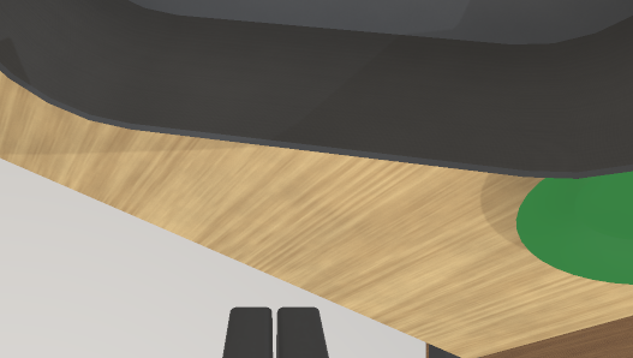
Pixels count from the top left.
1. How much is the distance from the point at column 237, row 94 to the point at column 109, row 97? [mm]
Roughly 52 mm.
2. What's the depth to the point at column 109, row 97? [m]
Roughly 0.226 m.
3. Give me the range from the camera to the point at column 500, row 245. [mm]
Roughly 389 mm.
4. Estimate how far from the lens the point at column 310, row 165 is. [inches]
Roughly 13.6 in.
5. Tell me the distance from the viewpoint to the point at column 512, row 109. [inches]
Roughly 9.0 in.
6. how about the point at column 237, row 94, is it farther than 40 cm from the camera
No.
